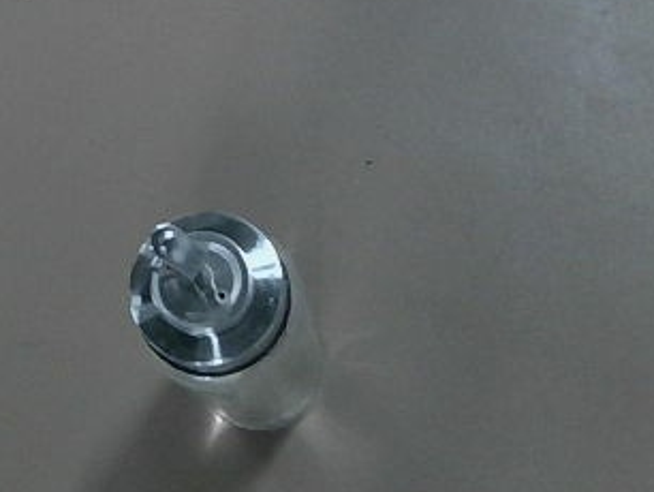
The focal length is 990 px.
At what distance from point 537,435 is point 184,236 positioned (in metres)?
0.223

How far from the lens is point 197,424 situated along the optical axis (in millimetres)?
467

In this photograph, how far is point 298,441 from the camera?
46.3cm

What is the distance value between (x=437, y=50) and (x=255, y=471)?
0.741ft

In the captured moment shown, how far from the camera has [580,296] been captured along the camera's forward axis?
47.5cm

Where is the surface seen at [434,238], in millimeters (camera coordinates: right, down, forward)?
(51, -4, 484)

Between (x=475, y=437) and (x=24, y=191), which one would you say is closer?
(x=475, y=437)

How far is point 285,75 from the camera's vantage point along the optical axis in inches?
19.95

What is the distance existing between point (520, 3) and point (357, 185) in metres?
0.125

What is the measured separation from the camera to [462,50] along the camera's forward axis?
0.506m

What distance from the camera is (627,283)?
1.561 ft

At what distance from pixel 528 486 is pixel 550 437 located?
2.4cm

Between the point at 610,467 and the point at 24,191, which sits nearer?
the point at 610,467

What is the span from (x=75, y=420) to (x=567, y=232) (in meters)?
0.249

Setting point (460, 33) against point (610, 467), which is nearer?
point (610, 467)

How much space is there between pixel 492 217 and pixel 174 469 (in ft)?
0.630

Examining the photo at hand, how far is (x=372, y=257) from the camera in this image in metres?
0.483

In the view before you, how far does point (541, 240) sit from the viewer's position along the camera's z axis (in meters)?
0.482

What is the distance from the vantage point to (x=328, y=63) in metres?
0.507

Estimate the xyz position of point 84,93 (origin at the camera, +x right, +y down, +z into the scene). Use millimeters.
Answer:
(-128, -81, 509)

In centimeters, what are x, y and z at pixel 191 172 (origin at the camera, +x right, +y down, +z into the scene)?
(-6.9, -3.7, 49.6)
